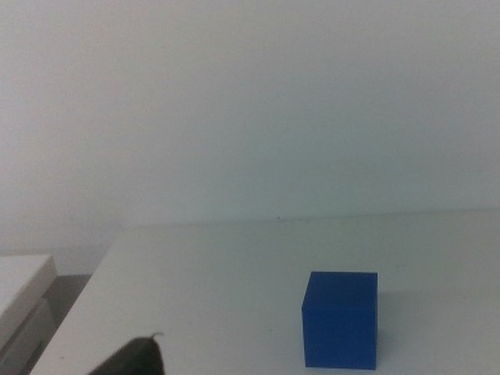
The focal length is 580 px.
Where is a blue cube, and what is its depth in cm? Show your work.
Location: (340, 294)
Endpoints: (339, 272), (339, 367)
Span in the image = 367 - 272 = 95 px
True span ≈ 6.8 cm
Depth = focal length × true span / span in the image = 580 × 6.8 / 95 = 41.5 cm
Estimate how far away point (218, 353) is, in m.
0.436
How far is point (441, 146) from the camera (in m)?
0.608
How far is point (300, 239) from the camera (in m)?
0.599
